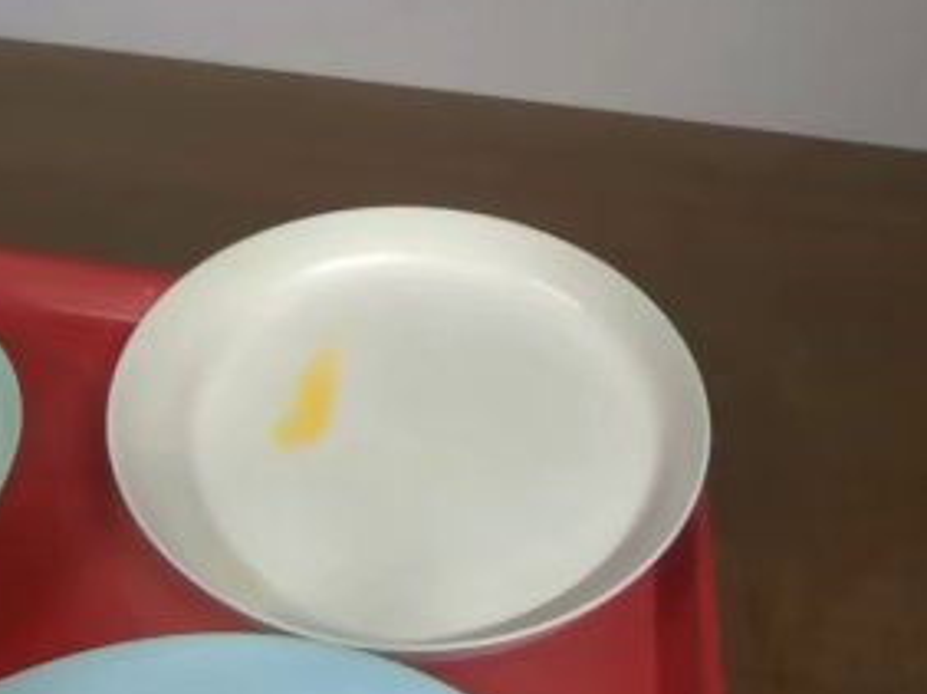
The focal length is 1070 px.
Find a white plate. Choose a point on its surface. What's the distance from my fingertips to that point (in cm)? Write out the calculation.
Where the fingertips would meet: pixel (461, 591), depth ~ 9.5 cm
White plate: pixel (419, 531), depth ~ 32.0 cm
Ahead = object depth - fingertip depth = 32.0 - 9.5 = 22.5 cm
Right of the fingertips ~ -1.3 cm
Down from the fingertips ~ 6.5 cm
Distance = sqrt(ahead**2 + right**2 + down**2) = sqrt(22.5**2 + (-1.3)**2 + 6.5**2) = 23.5 cm
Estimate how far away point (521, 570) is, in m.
0.31
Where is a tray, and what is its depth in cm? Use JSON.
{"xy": [609, 692], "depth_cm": 28.1}
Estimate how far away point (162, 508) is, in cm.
30.6
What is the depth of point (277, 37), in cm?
62.7
